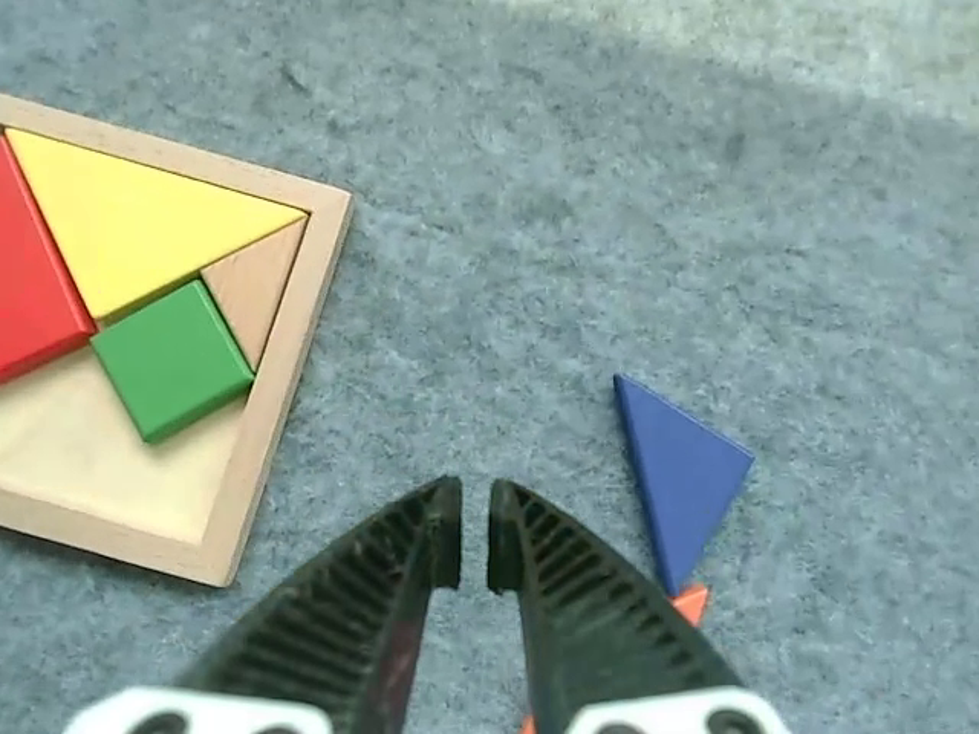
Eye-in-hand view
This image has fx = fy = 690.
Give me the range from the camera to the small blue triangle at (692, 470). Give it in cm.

20.0 centimeters

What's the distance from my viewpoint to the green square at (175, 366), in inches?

7.8 inches

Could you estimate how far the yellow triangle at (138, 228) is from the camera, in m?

0.205 meters

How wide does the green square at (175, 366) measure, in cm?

3.5 centimeters

